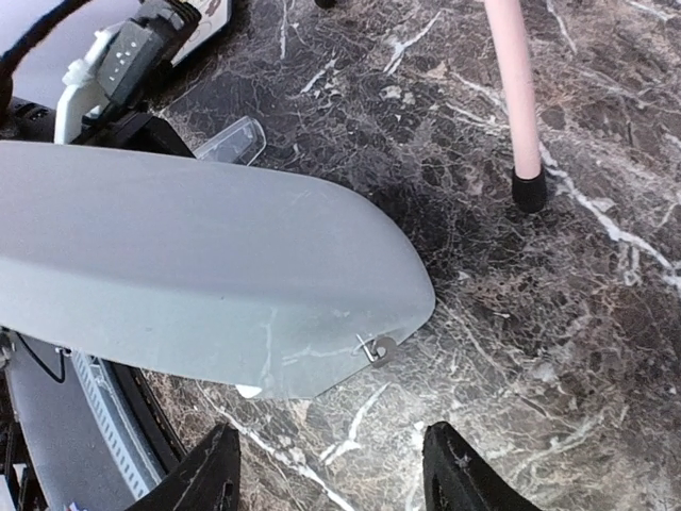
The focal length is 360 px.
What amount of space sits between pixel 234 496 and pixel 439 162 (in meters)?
0.20

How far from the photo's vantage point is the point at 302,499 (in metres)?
0.21

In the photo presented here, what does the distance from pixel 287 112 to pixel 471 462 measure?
0.27 m

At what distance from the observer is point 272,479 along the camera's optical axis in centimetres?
22.5

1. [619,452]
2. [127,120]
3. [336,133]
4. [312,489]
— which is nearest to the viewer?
[619,452]

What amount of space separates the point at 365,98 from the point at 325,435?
0.23 meters

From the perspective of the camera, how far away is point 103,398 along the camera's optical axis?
340 mm

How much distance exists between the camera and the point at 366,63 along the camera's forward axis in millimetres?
250

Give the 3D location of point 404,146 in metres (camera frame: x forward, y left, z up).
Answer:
(0.223, -0.048, 0.070)

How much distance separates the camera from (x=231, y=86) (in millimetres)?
323

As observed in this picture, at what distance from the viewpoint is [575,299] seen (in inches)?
6.32

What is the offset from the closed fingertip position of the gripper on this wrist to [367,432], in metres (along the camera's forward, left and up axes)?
(0.108, -0.022, -0.054)

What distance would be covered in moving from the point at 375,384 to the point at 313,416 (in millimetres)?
49

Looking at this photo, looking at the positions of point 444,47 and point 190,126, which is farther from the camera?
point 190,126

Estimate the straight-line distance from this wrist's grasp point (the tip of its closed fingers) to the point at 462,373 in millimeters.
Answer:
115

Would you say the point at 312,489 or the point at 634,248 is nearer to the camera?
the point at 634,248

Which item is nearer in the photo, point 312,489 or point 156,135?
point 156,135

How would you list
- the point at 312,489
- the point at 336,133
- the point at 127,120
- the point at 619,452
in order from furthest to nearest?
the point at 336,133
the point at 312,489
the point at 127,120
the point at 619,452

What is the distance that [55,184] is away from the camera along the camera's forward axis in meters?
0.10

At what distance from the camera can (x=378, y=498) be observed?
7.44 inches

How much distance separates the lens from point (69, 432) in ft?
1.26

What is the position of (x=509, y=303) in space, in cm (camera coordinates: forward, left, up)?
(17.8, -9.5, -2.5)

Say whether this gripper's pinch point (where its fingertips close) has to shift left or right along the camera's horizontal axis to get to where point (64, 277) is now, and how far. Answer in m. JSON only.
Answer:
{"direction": "left", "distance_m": 0.078}

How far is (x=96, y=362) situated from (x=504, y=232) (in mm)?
433

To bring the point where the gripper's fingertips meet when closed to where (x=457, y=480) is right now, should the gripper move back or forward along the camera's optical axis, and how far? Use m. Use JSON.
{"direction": "back", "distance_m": 0.028}

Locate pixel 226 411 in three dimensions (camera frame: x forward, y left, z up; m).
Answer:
(0.255, 0.080, -0.119)

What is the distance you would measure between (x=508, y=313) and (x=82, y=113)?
246 millimetres
